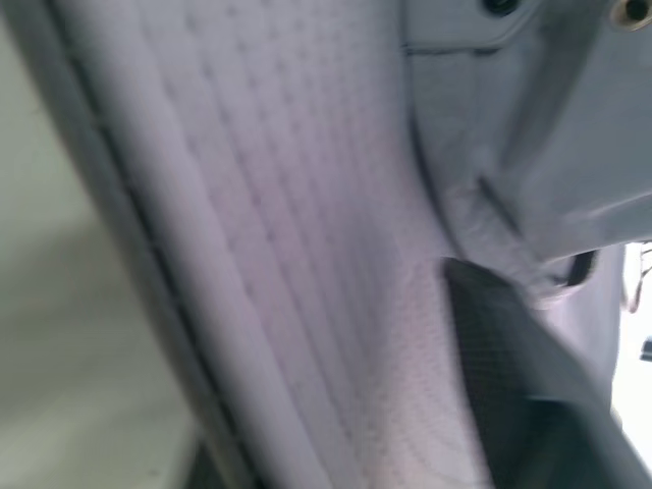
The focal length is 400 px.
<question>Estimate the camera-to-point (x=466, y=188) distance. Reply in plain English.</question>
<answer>Maybe 11.1 cm.</answer>
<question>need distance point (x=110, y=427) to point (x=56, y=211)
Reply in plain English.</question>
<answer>It comes to 4.3 cm.</answer>
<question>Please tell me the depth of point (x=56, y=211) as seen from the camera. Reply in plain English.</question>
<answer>Roughly 7.3 cm.</answer>
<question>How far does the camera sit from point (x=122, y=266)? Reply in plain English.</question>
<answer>I'd say 6.9 cm.</answer>
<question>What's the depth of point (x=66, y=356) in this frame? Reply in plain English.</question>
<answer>The camera is 7.8 cm from point (x=66, y=356).</answer>
